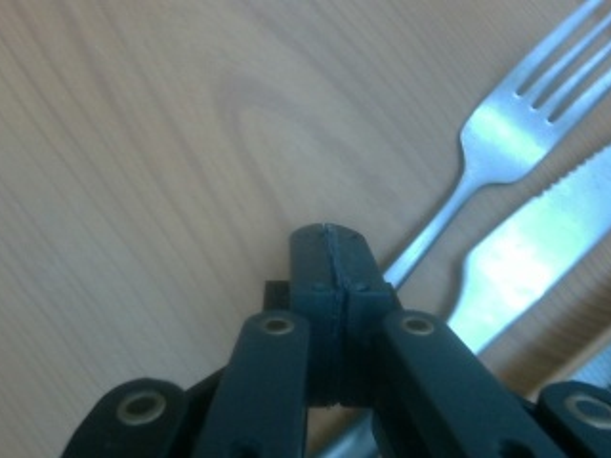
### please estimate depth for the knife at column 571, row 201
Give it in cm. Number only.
11.7

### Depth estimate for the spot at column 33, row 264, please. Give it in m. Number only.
0.111

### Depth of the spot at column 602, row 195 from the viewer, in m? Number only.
0.117

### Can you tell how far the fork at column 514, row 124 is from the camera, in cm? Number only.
12.5

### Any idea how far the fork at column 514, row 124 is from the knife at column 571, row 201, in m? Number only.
0.027

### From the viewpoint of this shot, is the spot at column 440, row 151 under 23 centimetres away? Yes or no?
yes

